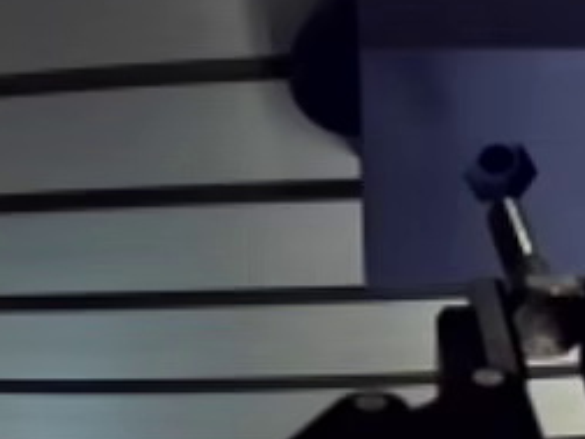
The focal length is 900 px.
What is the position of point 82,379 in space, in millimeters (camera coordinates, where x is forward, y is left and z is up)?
(394, 96, -72)

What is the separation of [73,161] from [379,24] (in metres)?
0.14

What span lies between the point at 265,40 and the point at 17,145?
4.01 inches

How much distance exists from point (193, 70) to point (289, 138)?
4.1 centimetres

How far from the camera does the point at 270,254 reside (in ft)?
1.13

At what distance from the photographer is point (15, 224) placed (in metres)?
0.34

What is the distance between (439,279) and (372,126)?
0.05m

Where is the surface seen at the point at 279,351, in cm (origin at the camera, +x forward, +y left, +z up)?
(37.4, 0.6, -5.6)

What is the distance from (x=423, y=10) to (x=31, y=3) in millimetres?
134

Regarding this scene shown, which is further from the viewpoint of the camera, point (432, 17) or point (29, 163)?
point (29, 163)

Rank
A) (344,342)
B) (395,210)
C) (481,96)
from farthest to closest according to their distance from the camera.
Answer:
(344,342) > (395,210) > (481,96)

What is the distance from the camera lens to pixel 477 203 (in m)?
0.24

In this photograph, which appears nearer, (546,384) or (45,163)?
(45,163)

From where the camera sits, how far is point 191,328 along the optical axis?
36.8 cm

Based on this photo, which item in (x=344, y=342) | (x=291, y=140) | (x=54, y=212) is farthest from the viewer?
(x=344, y=342)

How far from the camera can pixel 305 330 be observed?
36.6cm

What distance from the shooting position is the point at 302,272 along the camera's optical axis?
0.35 metres

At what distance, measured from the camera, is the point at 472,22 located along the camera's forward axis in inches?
9.04

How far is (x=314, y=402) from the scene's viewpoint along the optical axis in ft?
1.28

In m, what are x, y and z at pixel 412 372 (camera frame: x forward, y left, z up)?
(0.380, -0.051, -0.066)

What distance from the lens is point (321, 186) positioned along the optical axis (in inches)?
12.98

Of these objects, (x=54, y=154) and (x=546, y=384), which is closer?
(x=54, y=154)

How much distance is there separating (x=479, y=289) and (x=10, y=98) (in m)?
0.20
